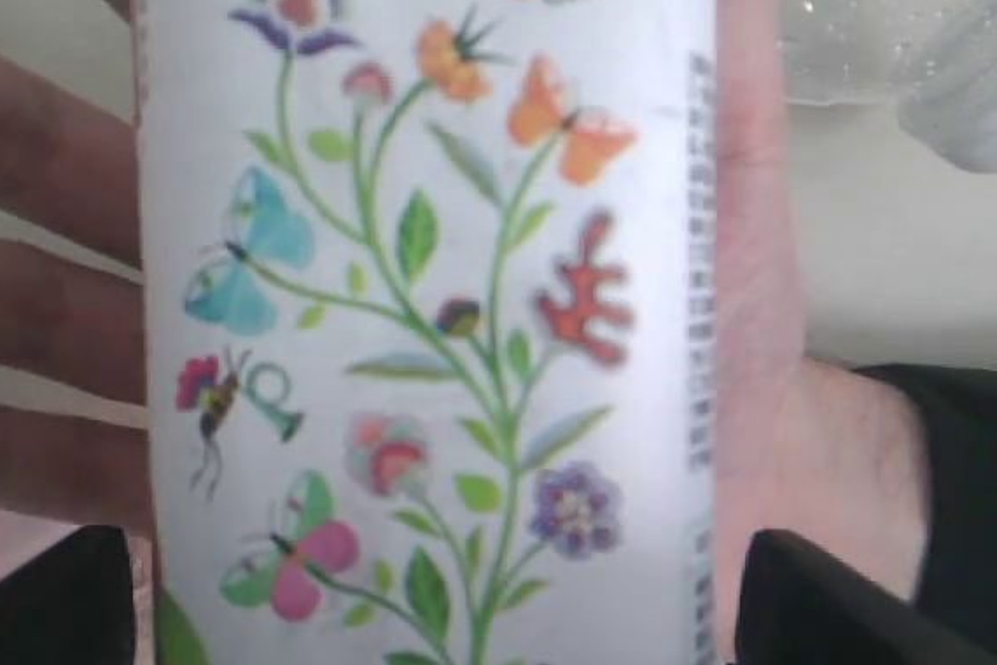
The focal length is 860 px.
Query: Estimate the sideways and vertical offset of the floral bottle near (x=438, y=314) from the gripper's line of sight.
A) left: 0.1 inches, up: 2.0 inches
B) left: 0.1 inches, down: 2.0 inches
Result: A
